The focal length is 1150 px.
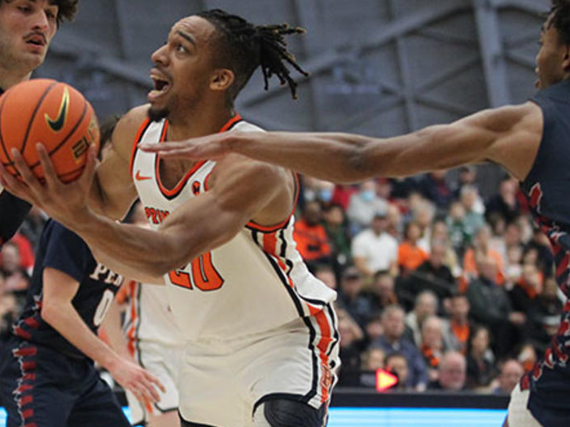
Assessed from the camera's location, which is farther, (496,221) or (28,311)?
(496,221)

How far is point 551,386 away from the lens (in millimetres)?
3900

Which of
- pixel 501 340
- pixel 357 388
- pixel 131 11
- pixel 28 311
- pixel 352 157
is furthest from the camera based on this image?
pixel 131 11

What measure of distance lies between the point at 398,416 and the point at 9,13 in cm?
436

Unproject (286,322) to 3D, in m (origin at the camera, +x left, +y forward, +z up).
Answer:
(0.00, 4.70, -0.45)

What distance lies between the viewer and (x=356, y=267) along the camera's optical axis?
548 inches

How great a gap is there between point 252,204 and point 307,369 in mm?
758

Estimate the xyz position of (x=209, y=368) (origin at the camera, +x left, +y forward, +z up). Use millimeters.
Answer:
(312, 4740, -644)

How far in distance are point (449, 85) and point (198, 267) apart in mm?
17020

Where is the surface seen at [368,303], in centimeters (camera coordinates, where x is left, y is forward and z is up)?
(-94, 1304, -102)

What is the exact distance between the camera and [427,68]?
2124 cm

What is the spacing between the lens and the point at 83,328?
19.1ft

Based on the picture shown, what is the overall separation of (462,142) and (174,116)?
1.45 metres

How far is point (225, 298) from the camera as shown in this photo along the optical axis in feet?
15.4

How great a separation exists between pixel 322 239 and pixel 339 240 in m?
0.57

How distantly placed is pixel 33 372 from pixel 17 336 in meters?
0.27

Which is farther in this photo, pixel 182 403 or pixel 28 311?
pixel 28 311

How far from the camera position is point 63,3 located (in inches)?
201

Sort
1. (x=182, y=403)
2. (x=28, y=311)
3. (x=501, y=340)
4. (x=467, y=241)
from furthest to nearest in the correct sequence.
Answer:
(x=467, y=241) > (x=501, y=340) > (x=28, y=311) > (x=182, y=403)

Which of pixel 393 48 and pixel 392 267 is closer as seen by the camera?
pixel 392 267

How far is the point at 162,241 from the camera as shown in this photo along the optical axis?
3900mm

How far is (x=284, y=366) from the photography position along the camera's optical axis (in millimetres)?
4578

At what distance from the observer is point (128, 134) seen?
4.97 m
